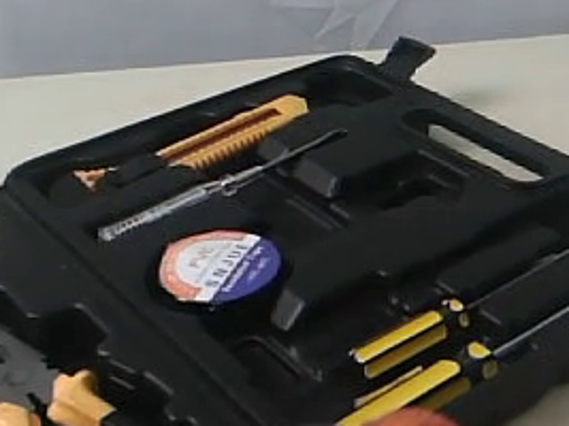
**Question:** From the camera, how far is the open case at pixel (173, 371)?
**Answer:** Approximately 39.3cm

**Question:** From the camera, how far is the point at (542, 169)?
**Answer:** Approximately 50.6cm

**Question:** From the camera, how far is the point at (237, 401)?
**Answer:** Approximately 37.6cm

